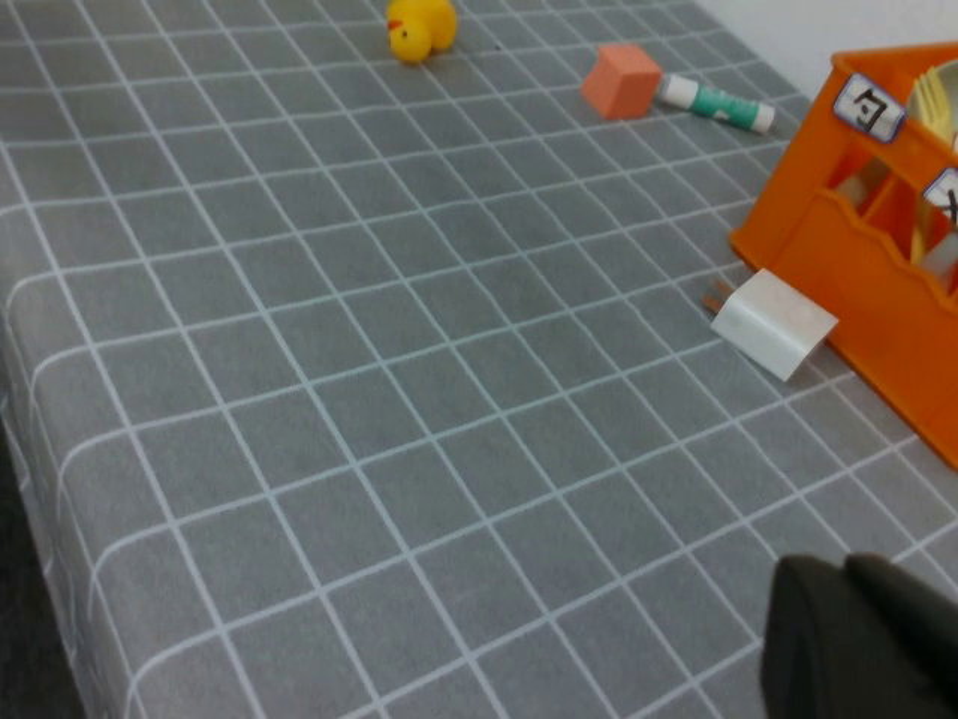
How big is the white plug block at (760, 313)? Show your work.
Physical size ~ 5.2 cm
Opposite edges: (733, 293), (811, 351)
Size in the image = sqrt((811 - 733)**2 + (351 - 293)**2) = 97 px
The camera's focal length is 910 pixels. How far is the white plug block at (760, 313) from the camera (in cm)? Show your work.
Distance from the camera = focal length * physical size / size in the image = 910 * 5.2 / 97 = 48.8 cm
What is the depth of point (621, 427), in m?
0.454
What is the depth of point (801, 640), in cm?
10.2
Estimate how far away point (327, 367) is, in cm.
43.1
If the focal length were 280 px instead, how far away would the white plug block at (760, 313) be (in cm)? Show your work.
Distance from the camera = focal length * physical size / size in the image = 280 * 5.2 / 97 = 15.0 cm
